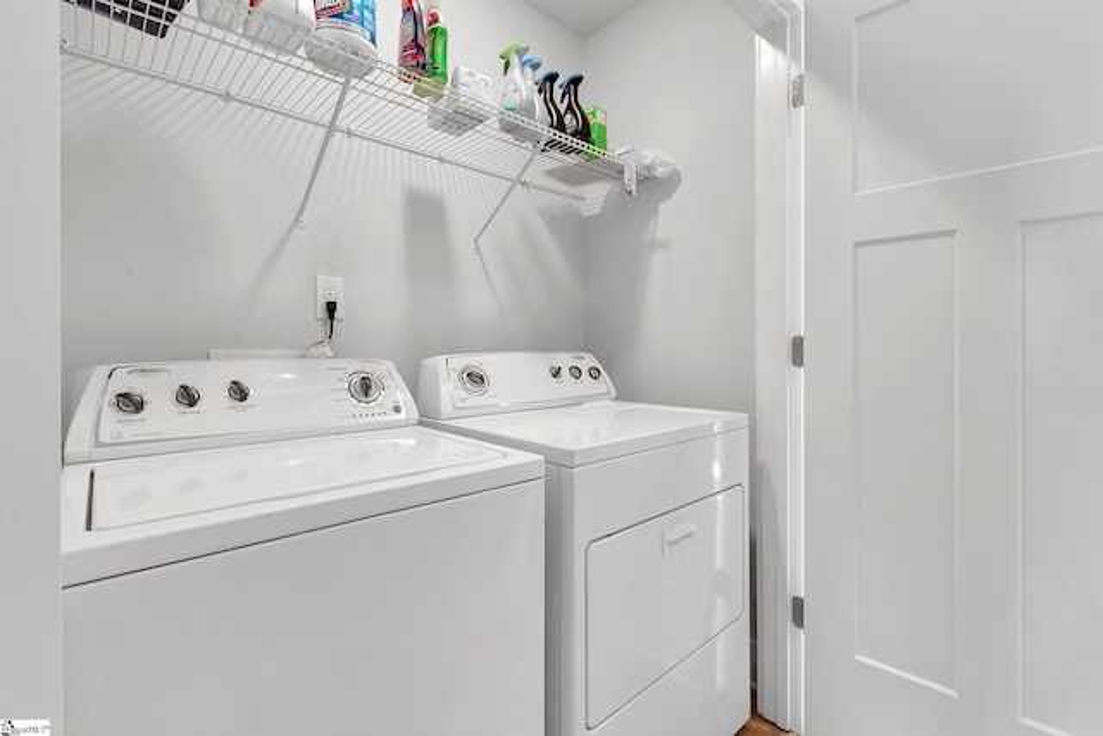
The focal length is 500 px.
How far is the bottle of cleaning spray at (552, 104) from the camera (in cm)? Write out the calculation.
Edge pixels: (546, 70), (554, 148)
Real size: about 29.4 cm
Size in the image = sqrt((554 - 546)^2 + (148 - 70)^2) = 78 px
Depth = focal length * real size / size in the image = 500 * 29.4 / 78 = 188.5 cm
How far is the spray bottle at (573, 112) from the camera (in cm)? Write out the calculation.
Edge pixels: (571, 73), (582, 143)
Real size: about 27.2 cm
Size in the image = sqrt((582 - 571)^2 + (143 - 73)^2) = 71 px
Depth = focal length * real size / size in the image = 500 * 27.2 / 71 = 191.5 cm
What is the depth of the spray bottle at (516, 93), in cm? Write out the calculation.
Edge pixels: (513, 44), (522, 141)
Real size: about 32.0 cm
Size in the image = sqrt((522 - 513)^2 + (141 - 44)^2) = 97 px
Depth = focal length * real size / size in the image = 500 * 32.0 / 97 = 164.9 cm
